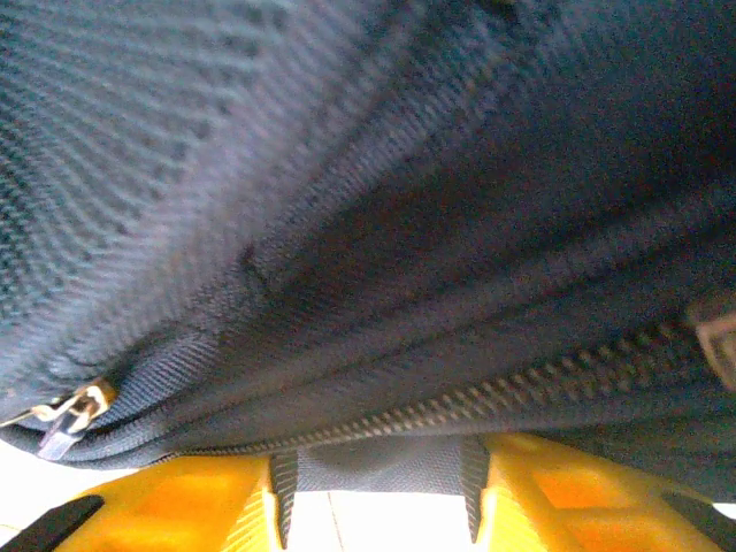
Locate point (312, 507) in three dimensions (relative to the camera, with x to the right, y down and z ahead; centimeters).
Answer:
(-2.4, 10.0, 19.9)

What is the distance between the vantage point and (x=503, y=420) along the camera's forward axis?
0.235ft

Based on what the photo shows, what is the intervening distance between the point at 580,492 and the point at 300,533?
17.6 centimetres

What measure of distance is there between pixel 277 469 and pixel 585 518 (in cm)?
5.0

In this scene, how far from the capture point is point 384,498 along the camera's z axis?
0.581 ft

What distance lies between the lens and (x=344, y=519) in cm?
19.0

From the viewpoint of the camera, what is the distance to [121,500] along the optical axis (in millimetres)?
64

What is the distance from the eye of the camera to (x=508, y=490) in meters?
0.066

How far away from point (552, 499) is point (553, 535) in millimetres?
10

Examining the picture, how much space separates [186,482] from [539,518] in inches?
2.04

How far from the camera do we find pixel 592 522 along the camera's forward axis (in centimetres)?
5.7

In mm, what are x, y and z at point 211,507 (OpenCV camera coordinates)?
(-22, 31, 62)

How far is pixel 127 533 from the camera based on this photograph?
0.191ft

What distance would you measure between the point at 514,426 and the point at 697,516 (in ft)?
0.081

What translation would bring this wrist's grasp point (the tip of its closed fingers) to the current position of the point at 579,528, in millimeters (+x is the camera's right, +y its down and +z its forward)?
(24, -3, -37)

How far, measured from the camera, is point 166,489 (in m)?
0.069

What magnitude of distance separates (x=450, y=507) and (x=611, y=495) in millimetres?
111

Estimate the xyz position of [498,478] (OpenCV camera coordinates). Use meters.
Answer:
(0.020, 0.031, 0.071)

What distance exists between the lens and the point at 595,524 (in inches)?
2.25
